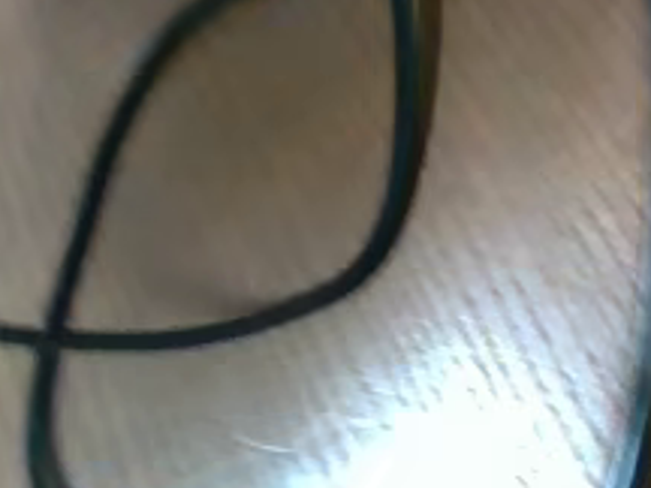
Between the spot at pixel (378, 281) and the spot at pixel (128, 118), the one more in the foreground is the spot at pixel (378, 281).
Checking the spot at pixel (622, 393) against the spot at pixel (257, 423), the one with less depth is the spot at pixel (622, 393).
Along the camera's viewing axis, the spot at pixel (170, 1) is 0.217 m out.
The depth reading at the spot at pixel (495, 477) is 0.169 m.
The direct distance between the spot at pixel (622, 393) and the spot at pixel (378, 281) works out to 0.047 m.
